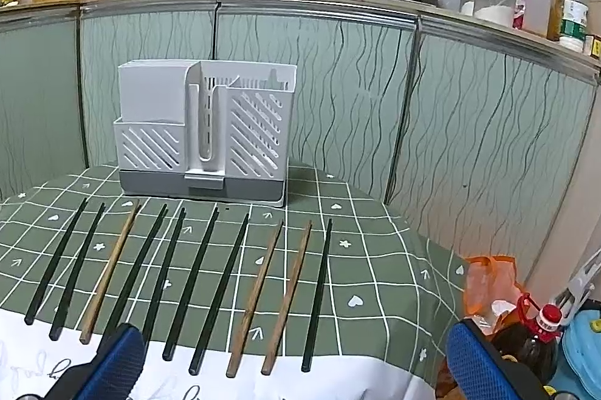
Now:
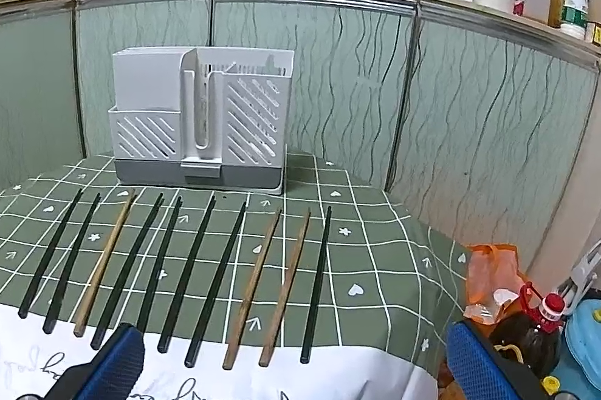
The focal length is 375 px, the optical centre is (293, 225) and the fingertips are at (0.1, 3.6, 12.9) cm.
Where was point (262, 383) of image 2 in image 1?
[264, 390]
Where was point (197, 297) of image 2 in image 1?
[201, 306]
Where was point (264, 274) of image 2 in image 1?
[266, 285]
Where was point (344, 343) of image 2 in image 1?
[344, 353]
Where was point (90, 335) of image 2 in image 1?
[96, 343]
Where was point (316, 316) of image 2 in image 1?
[317, 326]
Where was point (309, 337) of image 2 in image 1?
[309, 346]
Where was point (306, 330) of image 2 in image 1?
[307, 340]
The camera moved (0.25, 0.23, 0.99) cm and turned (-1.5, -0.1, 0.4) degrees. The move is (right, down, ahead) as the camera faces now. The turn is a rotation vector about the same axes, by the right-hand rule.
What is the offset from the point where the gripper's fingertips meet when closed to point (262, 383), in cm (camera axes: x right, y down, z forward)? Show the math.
In image 1: (264, 390)
Lens distortion: too large to triangulate
Estimated depth ≈ 26.1 cm
Right of the camera ≈ -2.3 cm
Down from the camera ≈ 11.9 cm
Offset = (right, down, depth) - fingertips = (-2.3, 11.9, 26.1) - (0.1, 3.6, 12.9) = (-2.4, 8.3, 13.2) cm
If I closed now, would that point be between the fingertips? no
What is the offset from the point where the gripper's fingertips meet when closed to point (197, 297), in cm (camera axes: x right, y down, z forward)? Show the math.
In image 1: (201, 306)
Lens distortion: small
Without the rotation = (201, 306) rotated by (1.5, 0.1, -0.4) degrees = (203, 296)
Parallax in x = 203 - 197 = 6 px, too small to triangulate
Estimated depth ≈ 33.3 cm
Right of the camera ≈ -8.9 cm
Down from the camera ≈ 6.6 cm
Offset = (right, down, depth) - fingertips = (-8.9, 6.6, 33.3) - (0.1, 3.6, 12.9) = (-9.0, 3.0, 20.4) cm
If I closed now, would that point be between the fingertips? no
